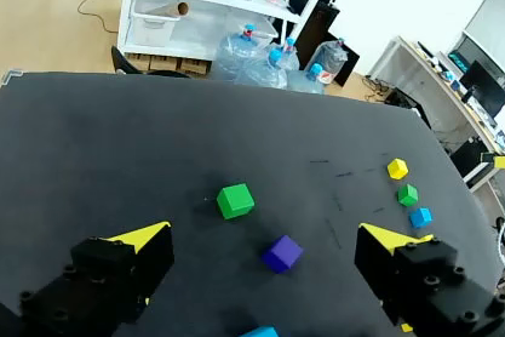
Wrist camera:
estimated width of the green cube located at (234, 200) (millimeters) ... 38
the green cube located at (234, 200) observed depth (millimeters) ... 280
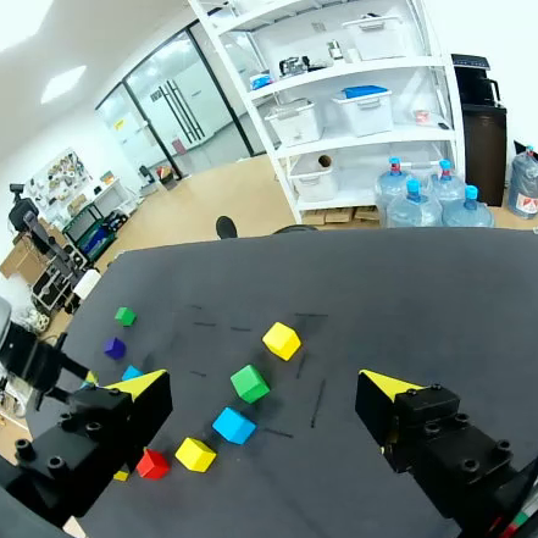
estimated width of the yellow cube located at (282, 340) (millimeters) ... 42
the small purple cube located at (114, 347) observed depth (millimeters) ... 422
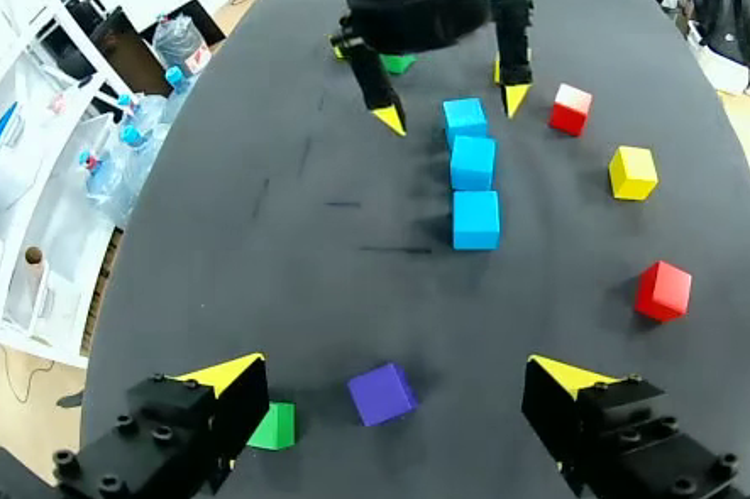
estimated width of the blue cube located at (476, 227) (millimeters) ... 29
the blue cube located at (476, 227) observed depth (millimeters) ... 223
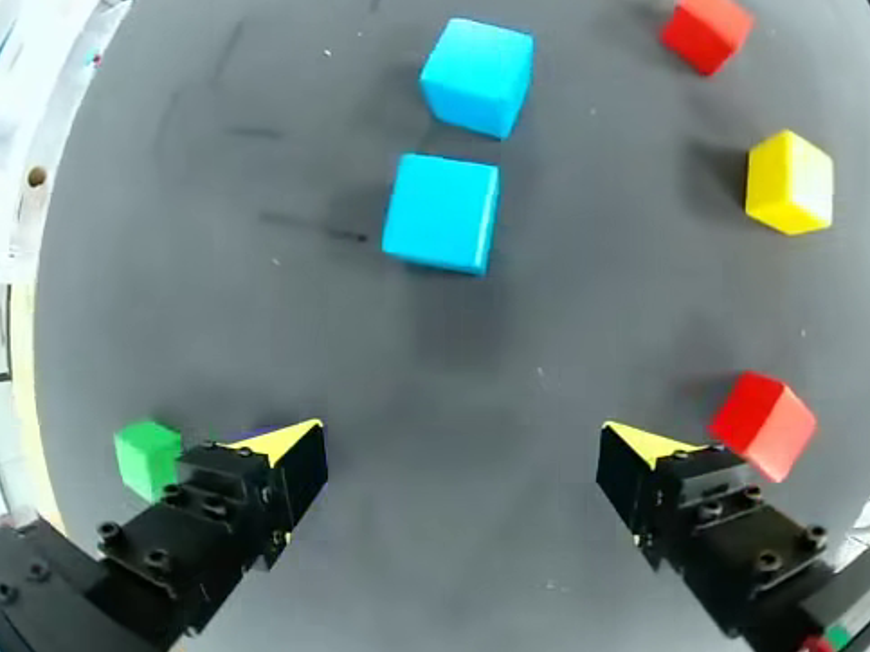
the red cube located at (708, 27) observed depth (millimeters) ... 100
